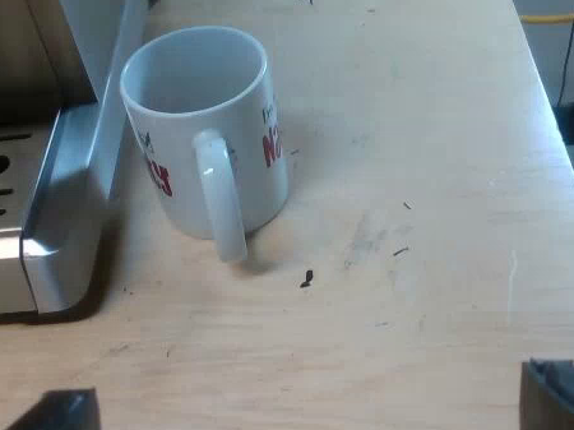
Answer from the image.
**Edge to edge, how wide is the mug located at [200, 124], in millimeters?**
approx. 76mm

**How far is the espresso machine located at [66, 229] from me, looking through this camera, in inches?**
approx. 16.3in

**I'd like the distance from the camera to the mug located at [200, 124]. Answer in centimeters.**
approx. 40.0cm

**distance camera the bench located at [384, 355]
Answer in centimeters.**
approx. 39.9cm

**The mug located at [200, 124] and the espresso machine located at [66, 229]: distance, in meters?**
approx. 0.091m

